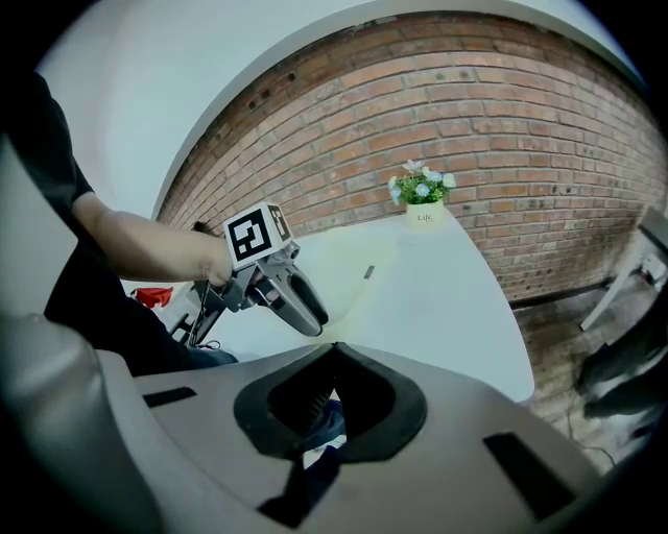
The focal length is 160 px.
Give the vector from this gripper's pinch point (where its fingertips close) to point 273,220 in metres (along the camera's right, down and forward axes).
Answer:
(-0.073, -0.112, 0.085)

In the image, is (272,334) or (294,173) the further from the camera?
(294,173)

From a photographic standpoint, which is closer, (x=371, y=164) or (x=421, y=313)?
(x=421, y=313)

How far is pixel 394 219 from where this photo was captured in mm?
570

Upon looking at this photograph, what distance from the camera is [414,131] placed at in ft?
1.267

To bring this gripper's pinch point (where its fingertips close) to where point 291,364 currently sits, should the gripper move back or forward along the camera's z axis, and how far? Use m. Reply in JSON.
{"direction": "back", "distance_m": 0.032}

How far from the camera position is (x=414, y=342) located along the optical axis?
22.8 cm

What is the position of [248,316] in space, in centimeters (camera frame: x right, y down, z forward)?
(-27.1, 15.8, 44.4)

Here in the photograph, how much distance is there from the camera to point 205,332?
0.655 m

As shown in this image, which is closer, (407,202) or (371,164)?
(407,202)

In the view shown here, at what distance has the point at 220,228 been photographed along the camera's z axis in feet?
3.007

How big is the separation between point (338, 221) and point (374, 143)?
13.46 inches

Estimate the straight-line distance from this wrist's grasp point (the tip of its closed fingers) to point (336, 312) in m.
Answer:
0.245

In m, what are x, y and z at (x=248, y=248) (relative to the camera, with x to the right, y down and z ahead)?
(-0.105, -0.021, 0.177)

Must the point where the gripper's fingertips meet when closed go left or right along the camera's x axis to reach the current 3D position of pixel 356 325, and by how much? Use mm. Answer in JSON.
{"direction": "right", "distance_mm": 48}

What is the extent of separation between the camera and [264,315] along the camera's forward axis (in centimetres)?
42.2

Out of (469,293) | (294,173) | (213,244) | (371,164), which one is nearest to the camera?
(213,244)

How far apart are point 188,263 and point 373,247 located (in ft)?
1.484

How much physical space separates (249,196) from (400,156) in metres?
0.702

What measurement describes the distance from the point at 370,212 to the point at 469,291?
0.472 meters

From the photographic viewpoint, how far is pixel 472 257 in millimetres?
296

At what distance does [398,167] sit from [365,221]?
0.816 ft

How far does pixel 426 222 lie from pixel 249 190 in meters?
0.783

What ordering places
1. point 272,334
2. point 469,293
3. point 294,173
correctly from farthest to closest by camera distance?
point 294,173, point 272,334, point 469,293

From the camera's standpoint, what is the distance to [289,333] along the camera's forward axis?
34.3cm

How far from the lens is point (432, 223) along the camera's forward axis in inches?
16.84

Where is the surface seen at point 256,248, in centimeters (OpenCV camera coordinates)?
(-9.5, -2.1, 17.6)
